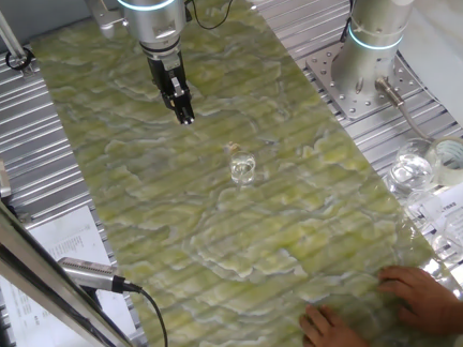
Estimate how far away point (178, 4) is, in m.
0.752
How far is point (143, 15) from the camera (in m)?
0.730
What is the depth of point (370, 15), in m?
1.046
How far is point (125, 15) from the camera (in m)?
0.740
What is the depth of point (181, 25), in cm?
78.1
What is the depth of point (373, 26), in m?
1.062
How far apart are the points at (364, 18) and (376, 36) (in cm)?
5.1
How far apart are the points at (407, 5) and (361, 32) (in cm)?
11.5
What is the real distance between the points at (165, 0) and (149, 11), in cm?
2.8
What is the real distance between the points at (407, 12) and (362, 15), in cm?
9.3
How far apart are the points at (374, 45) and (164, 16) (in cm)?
54.8
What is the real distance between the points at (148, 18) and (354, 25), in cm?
54.0
